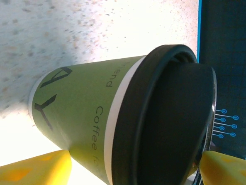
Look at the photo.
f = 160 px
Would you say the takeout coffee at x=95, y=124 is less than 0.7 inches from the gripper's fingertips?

no

